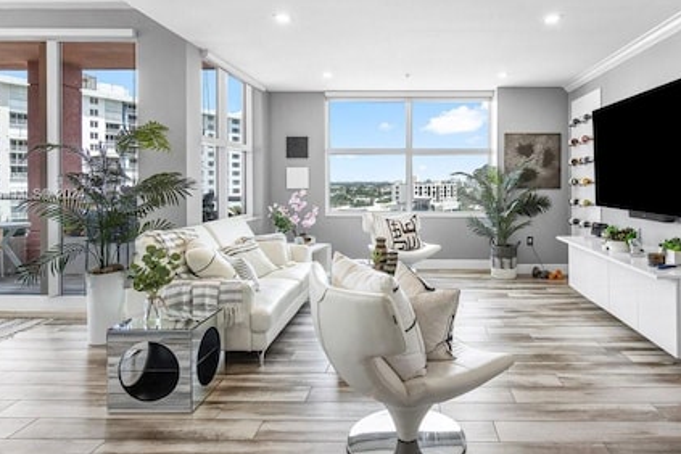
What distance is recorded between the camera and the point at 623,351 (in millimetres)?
3554

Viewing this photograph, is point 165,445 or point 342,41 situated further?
point 342,41

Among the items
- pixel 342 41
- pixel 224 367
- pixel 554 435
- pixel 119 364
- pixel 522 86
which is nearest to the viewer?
pixel 554 435

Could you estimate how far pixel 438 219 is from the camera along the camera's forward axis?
7115mm

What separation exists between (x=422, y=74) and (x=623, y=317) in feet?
11.5

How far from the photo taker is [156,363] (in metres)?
3.19

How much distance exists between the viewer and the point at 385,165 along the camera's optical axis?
7336mm

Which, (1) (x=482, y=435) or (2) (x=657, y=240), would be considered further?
(2) (x=657, y=240)

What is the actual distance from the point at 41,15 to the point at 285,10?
257cm

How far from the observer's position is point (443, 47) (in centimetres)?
464

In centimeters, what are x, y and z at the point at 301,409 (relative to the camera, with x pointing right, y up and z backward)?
(-19, -99, -288)

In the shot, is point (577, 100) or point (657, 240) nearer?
point (657, 240)

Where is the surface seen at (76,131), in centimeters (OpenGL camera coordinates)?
(-240, 90, -497)

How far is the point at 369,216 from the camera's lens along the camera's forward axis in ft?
20.5

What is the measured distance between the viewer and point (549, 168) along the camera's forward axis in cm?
655

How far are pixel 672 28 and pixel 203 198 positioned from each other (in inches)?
185

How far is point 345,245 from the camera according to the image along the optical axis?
7338 millimetres

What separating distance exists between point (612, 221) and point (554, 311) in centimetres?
124

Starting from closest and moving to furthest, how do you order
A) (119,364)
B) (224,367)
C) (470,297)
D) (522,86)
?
(119,364)
(224,367)
(470,297)
(522,86)

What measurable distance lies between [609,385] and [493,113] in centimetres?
471

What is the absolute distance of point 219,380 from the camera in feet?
11.0

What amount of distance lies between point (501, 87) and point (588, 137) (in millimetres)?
1486

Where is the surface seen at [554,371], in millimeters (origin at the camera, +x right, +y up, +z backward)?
(1404, -939, -3239)
